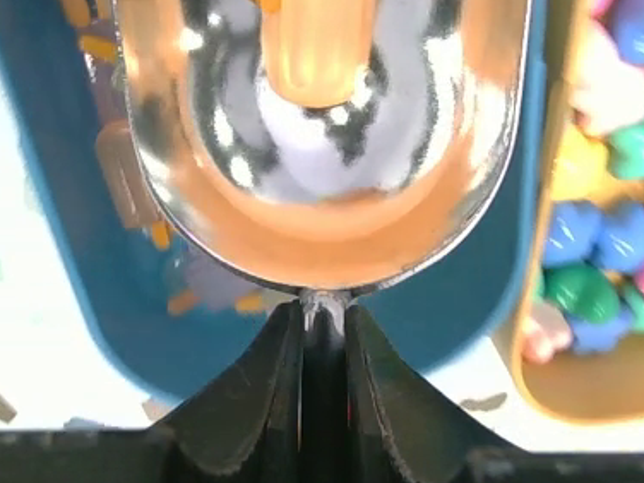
range to point [399, 257]	11 centimetres
Euclidean distance point [17, 170] to point [331, 115]	10 centimetres
Euclidean distance point [415, 163] to point [329, 420]	4 centimetres
